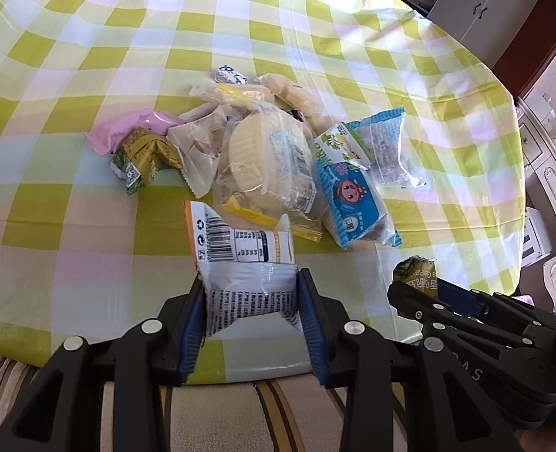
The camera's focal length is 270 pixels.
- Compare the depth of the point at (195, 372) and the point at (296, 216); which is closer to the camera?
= point at (195, 372)
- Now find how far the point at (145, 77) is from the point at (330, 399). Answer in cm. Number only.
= 33.4
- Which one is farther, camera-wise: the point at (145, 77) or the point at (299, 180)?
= point at (145, 77)
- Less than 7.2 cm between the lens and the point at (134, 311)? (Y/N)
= N
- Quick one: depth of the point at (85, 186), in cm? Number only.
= 16.2
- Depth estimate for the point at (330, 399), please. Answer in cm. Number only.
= 13.9
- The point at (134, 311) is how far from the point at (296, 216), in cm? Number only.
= 12.2
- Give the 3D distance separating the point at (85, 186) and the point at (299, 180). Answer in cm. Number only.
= 15.8
